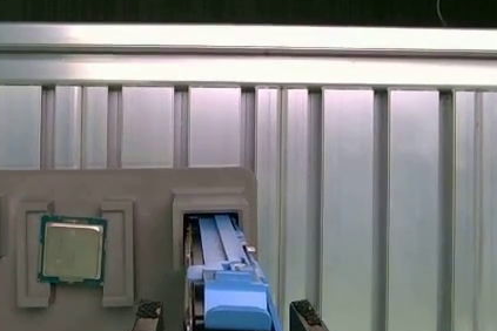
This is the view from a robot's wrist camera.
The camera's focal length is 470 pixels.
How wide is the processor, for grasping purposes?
~3.7 cm
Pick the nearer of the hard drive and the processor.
The hard drive
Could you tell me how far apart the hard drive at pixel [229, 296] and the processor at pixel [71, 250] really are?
~16.1 cm
